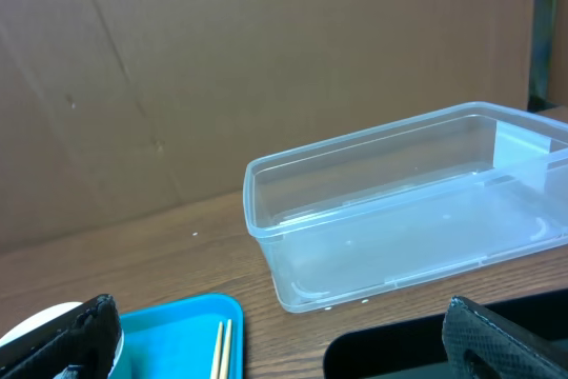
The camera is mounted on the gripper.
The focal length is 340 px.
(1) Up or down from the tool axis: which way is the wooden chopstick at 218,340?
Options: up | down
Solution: down
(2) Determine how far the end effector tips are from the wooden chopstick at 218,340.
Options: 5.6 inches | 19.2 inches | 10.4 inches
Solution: 10.4 inches
